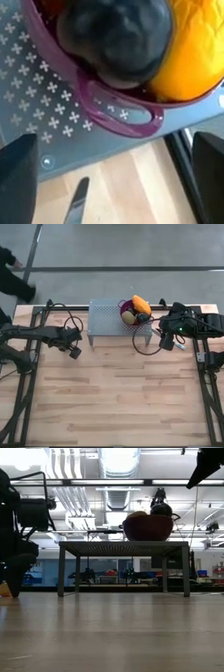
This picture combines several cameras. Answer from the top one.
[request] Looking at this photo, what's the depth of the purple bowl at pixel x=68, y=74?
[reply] Somewhere near 19.5 centimeters.
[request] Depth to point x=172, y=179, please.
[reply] Approximately 45.1 centimeters.
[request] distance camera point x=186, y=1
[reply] It's 21.1 centimeters away.
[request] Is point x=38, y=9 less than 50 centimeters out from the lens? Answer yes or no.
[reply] Yes.
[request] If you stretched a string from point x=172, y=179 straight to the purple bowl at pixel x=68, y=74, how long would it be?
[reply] Looks like 28.9 centimeters.
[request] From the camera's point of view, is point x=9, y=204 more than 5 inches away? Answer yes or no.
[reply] No.
